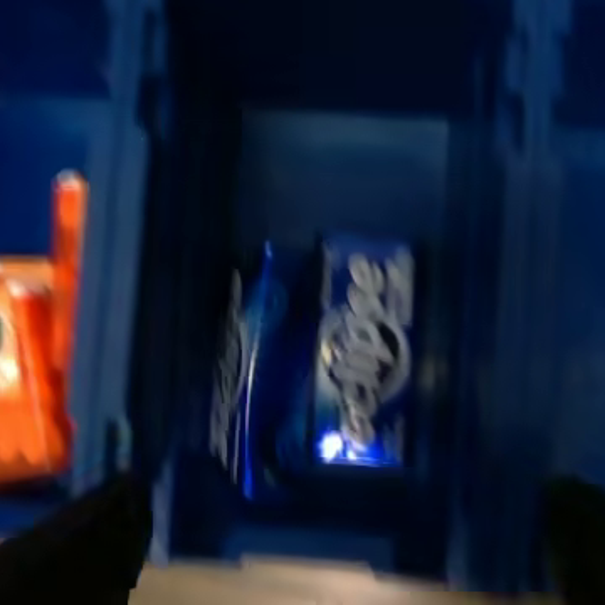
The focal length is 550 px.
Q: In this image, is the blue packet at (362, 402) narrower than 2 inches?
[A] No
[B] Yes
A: B
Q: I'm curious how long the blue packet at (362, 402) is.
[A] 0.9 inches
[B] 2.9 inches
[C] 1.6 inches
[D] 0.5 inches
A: B
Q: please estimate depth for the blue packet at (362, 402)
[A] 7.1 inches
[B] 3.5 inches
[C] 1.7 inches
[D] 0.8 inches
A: A
